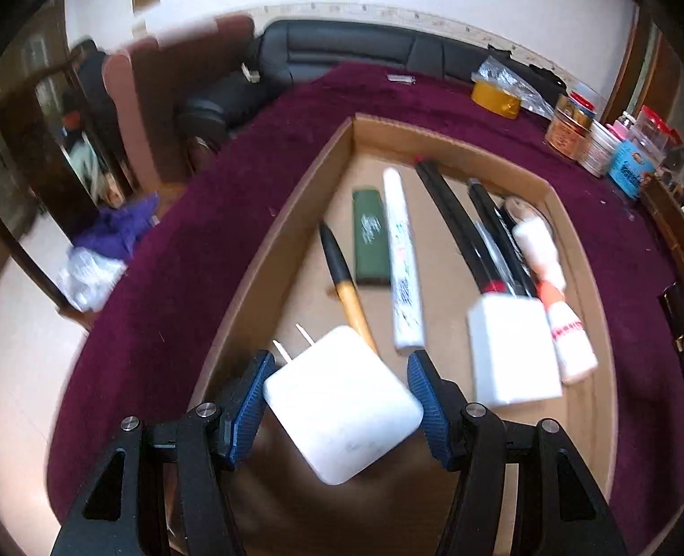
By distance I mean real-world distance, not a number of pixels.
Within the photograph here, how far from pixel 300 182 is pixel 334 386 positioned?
6.25 inches

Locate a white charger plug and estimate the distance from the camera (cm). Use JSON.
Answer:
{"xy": [342, 404], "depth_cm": 8.2}

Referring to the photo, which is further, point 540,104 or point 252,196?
point 540,104

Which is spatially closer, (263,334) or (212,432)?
(212,432)

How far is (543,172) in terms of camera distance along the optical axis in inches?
11.14

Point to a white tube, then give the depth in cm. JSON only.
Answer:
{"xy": [404, 261], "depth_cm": 14.7}

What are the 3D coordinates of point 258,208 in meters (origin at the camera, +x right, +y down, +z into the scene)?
(-0.056, -0.048, 0.178)

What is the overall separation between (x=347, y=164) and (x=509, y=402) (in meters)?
0.205

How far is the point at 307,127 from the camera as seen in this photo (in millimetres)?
253

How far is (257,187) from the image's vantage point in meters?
0.190

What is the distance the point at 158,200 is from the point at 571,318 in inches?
31.50

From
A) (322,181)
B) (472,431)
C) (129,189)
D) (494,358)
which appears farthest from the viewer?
(129,189)

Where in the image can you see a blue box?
(630, 167)

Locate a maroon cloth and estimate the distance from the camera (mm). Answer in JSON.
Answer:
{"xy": [181, 270], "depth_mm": 145}

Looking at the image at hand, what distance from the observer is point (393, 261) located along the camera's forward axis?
0.149 m

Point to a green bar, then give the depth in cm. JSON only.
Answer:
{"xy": [370, 237], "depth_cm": 15.9}

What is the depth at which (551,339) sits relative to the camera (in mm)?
111

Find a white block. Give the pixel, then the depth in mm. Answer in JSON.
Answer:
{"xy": [512, 351], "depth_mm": 110}

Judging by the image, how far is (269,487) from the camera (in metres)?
0.089

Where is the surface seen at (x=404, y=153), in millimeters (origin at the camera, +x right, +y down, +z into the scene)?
(56, -111, 224)

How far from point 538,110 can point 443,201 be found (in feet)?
4.268

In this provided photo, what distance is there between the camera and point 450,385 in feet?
0.271

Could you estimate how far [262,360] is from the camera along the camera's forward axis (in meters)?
0.098
